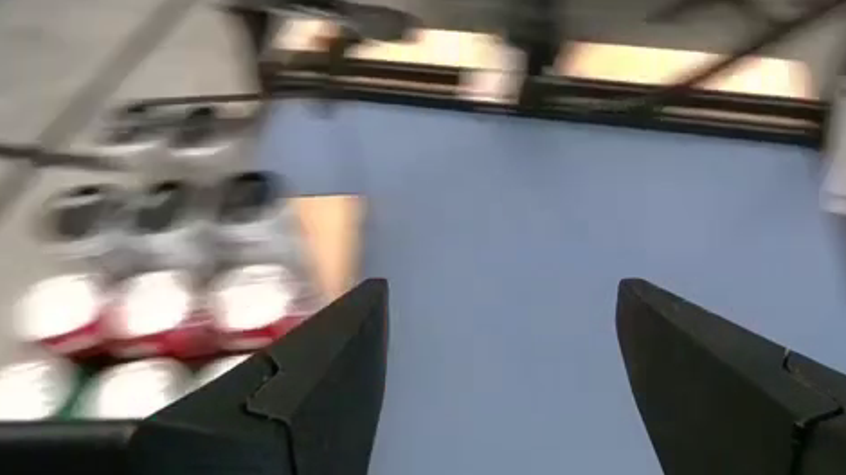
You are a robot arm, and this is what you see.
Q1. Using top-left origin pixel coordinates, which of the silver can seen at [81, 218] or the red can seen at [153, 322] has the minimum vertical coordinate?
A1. the silver can

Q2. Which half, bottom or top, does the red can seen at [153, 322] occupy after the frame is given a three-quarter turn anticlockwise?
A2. top

